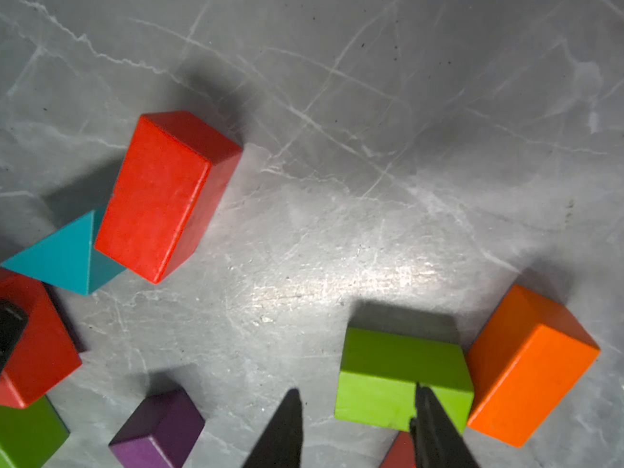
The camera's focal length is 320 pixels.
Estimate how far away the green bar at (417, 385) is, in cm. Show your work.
True span ≈ 6.0 cm
Opposite edges: (339, 373), (474, 394)
Span in pixels = √((474 - 339)² + (394 - 373)²) = 137 px
Distance = focal length · true span / span in pixels = 320 · 6.0 / 137 = 14.0 cm
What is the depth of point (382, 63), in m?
0.130
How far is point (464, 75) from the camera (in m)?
0.129
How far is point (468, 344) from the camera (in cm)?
17.0
